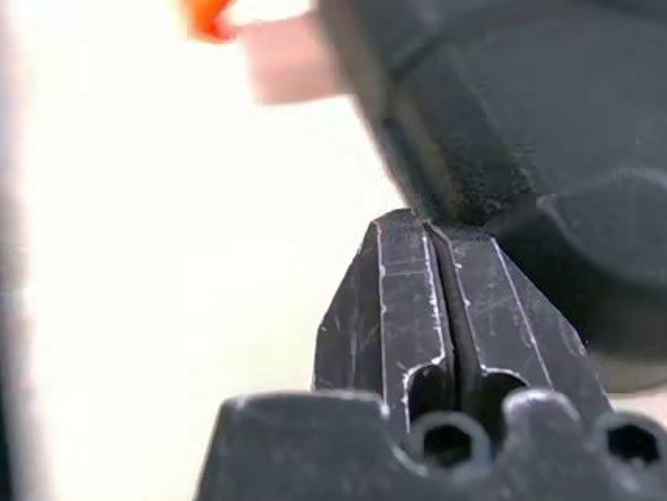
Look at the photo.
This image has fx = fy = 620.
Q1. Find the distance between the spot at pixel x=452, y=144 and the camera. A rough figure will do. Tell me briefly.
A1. It's 103 mm away.

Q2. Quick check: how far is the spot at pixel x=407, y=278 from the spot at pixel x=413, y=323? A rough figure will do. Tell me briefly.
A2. It comes to 8 mm.

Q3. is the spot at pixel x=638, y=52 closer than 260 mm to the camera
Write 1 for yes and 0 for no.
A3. 1

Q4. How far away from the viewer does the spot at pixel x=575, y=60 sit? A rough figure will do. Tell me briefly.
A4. Close to 106 mm.

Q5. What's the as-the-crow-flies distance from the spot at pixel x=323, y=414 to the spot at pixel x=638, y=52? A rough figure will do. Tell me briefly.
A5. 93 mm

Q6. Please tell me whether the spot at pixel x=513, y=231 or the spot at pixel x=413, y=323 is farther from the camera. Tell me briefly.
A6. The spot at pixel x=513, y=231 is further away.

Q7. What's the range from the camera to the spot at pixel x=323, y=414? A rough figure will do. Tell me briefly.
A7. Approximately 54 mm.

